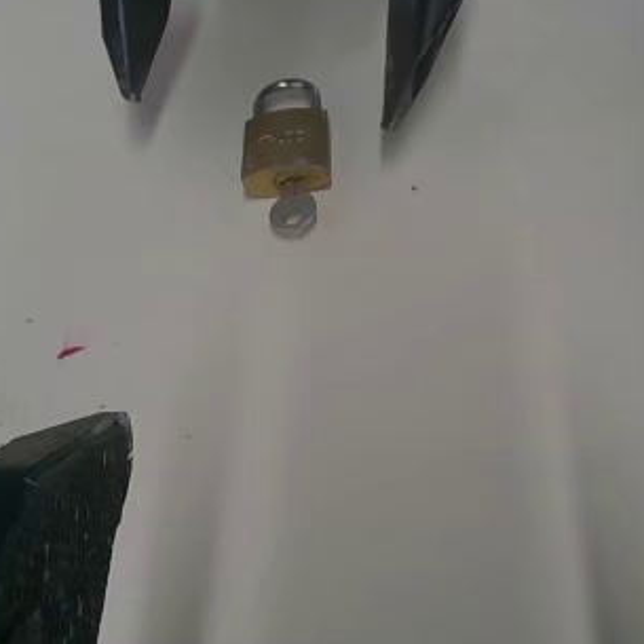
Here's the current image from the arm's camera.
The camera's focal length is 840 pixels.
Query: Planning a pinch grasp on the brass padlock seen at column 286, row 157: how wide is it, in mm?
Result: 23 millimetres
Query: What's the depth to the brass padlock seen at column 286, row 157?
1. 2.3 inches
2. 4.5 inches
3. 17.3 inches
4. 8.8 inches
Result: 4
